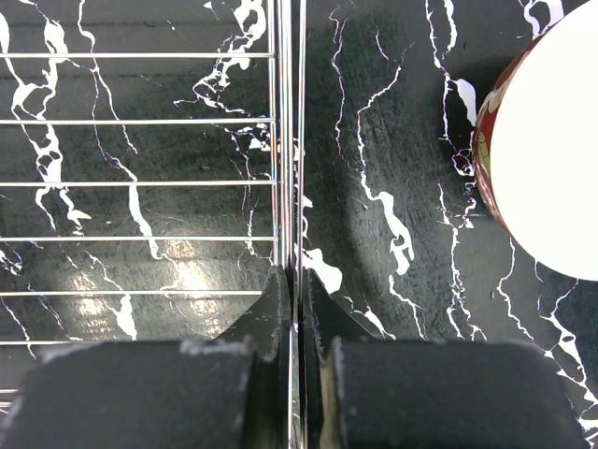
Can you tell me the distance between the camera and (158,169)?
0.690ft

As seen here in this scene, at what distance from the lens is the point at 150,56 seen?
0.196m

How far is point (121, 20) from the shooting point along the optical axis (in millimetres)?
192

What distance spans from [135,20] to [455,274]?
0.232 meters

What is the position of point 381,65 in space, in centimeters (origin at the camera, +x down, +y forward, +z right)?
(-8.8, 19.7, 4.3)

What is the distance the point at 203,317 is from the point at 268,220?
7.6 cm

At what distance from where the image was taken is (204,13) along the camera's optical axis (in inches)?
7.53

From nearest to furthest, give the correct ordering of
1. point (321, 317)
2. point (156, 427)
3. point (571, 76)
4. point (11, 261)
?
1. point (156, 427)
2. point (321, 317)
3. point (571, 76)
4. point (11, 261)

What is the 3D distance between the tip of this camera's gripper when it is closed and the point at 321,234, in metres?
0.073

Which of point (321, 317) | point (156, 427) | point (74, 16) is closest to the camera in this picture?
point (156, 427)

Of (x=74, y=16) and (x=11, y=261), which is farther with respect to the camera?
(x=11, y=261)

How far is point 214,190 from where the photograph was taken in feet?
0.699

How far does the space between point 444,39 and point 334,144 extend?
8.0cm

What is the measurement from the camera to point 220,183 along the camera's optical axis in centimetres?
21.2

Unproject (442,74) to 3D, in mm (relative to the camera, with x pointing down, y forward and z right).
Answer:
(-84, 198, 76)

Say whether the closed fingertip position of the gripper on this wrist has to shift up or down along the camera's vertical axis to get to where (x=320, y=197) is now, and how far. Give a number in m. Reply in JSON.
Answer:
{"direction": "up", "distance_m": 0.037}

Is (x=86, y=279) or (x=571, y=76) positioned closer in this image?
(x=571, y=76)

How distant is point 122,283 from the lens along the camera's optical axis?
227 millimetres

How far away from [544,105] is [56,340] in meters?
0.298

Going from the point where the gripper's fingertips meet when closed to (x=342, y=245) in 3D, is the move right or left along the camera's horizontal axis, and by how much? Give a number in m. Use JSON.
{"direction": "right", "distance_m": 0.026}

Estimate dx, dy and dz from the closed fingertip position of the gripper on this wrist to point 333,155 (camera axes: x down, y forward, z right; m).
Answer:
(-0.061, 0.059, 0.019)

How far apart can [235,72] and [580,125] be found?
16.4cm

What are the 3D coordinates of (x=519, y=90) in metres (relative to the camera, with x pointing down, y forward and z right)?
(-0.053, 0.139, 0.083)

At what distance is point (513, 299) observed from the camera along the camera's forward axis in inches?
8.98

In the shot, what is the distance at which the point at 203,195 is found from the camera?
0.214 m

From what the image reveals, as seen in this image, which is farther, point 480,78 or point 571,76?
point 480,78

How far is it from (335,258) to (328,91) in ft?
0.315
